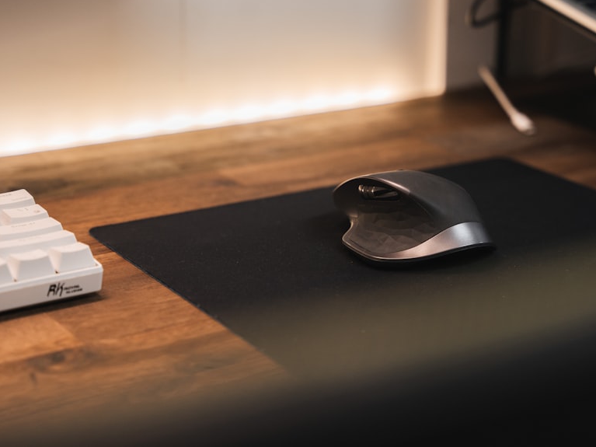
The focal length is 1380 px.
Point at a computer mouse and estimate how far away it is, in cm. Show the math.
Pixel: (409, 216)
Opposite edges: (336, 204), (483, 225)
Span in pixels = √((483 − 336)² + (225 − 204)²) = 148 px
True span ≈ 9.0 cm
Depth = focal length × true span / span in pixels = 1380 × 9.0 / 148 = 83.9 cm
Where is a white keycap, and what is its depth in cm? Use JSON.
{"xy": [30, 243], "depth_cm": 78.8}
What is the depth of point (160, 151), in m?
1.100
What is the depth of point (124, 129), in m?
1.151
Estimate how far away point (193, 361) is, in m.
0.737
